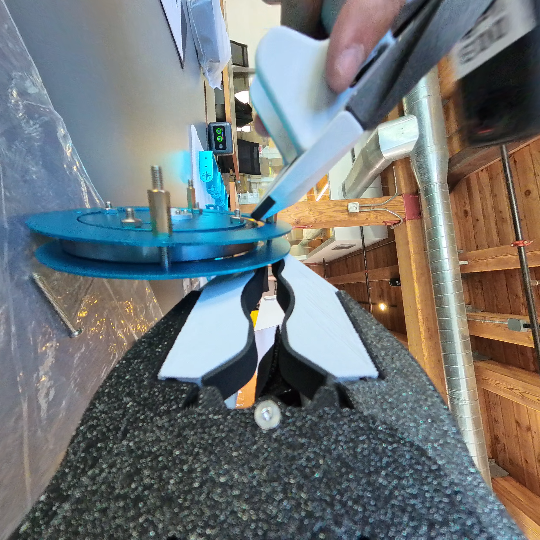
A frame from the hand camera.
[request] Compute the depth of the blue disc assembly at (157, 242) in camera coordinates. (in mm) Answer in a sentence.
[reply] In camera coordinates, the blue disc assembly at (157, 242) has a depth of 72 millimetres.
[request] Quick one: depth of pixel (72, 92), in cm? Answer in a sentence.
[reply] The distance between the lens and pixel (72, 92) is 13.2 centimetres.
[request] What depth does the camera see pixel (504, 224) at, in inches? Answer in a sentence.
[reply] The z-distance from the camera to pixel (504, 224) is 94.1 inches.
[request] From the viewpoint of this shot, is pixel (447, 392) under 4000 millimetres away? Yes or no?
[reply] Yes
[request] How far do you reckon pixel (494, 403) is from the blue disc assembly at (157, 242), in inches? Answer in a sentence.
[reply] A string stretched from pixel (494, 403) to the blue disc assembly at (157, 242) would measure 154.0 inches.
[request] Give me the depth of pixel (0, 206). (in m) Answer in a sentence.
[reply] Seen from the camera, pixel (0, 206) lies at a depth of 0.090 metres.
